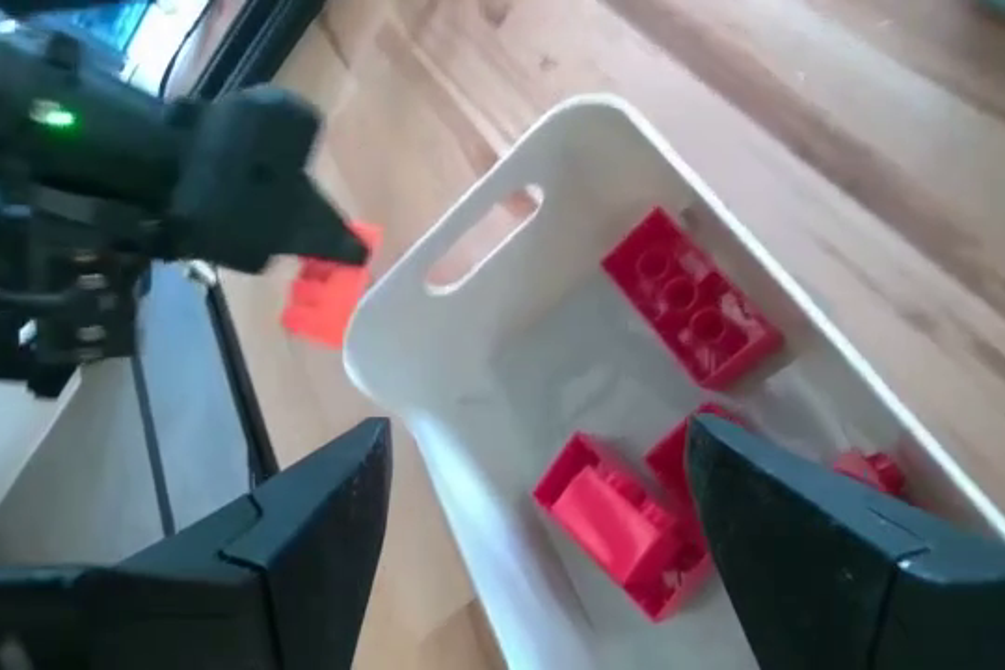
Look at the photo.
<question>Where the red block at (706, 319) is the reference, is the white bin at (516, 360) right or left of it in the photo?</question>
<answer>left</answer>
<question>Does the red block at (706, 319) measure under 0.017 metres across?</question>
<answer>No</answer>
